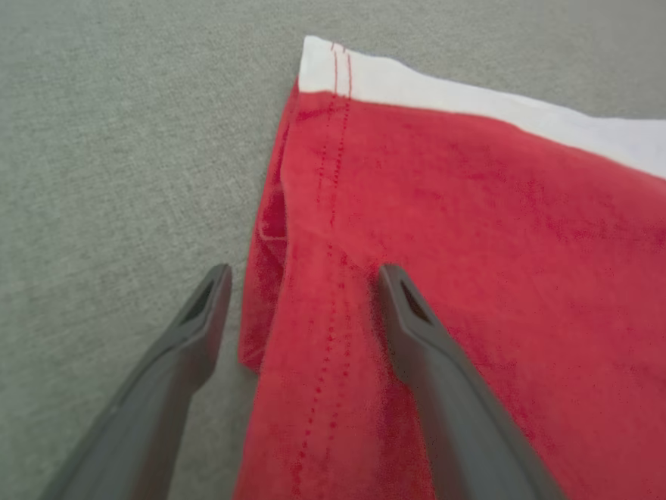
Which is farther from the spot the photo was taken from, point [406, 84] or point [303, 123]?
Between point [406, 84] and point [303, 123], the greater distance from the camera belongs to point [406, 84].
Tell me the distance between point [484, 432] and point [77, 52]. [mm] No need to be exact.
A straight line from point [484, 432] to point [77, 52] would be 179 mm long.
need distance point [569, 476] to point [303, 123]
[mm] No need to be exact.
Going straight from point [569, 476] to point [303, 123] covers 134 mm.
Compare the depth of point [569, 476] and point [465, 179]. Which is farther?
Of point [569, 476] and point [465, 179], the more remote from the camera is point [465, 179].
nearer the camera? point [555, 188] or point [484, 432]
Of point [555, 188] and point [484, 432], the one in front from the camera's view is point [484, 432].
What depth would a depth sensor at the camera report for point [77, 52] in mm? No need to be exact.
The camera's distance to point [77, 52] comes out to 133 mm.
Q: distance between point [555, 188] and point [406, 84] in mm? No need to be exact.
The distance separating point [555, 188] and point [406, 84] is roughly 72 mm.
